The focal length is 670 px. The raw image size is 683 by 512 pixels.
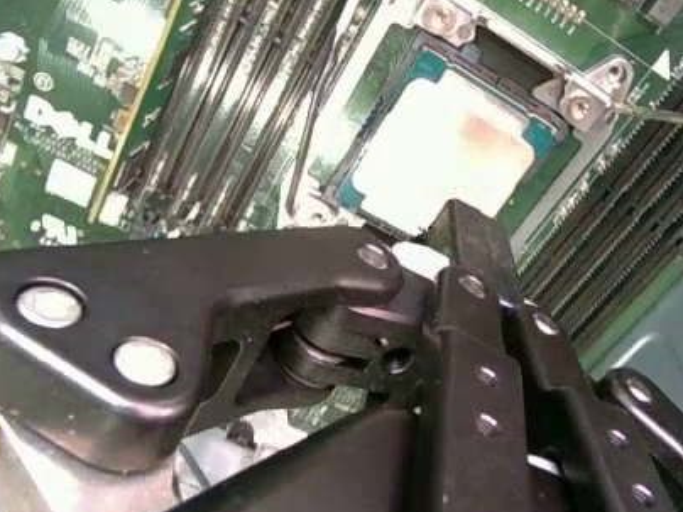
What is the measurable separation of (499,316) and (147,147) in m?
0.128

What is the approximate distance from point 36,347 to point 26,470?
13 millimetres

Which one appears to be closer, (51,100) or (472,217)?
(472,217)

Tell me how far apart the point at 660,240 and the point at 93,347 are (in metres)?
0.187

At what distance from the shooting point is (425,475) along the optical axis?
70 mm

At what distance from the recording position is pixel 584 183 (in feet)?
0.657

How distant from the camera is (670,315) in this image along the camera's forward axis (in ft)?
0.692

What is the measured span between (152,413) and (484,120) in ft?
0.472

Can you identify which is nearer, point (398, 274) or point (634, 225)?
point (398, 274)

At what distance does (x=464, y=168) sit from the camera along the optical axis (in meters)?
0.194

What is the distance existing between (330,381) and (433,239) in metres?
0.056

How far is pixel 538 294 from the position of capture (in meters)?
0.221

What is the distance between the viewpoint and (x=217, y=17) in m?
0.186

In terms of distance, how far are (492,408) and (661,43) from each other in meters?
0.140

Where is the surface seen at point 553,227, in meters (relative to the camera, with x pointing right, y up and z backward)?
(0.067, 0.009, -0.208)

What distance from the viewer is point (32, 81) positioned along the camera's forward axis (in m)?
0.205

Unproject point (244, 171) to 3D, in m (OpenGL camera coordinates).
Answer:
(-0.029, 0.025, -0.209)

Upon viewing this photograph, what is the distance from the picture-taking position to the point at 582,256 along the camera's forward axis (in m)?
0.210

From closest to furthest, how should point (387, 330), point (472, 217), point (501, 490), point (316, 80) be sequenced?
point (501, 490) < point (387, 330) < point (472, 217) < point (316, 80)

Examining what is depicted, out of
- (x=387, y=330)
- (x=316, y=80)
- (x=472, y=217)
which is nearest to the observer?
(x=387, y=330)

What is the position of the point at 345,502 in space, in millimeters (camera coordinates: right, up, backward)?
(0, -26, -69)

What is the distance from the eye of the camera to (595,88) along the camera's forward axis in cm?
18.2

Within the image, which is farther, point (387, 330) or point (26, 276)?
point (387, 330)
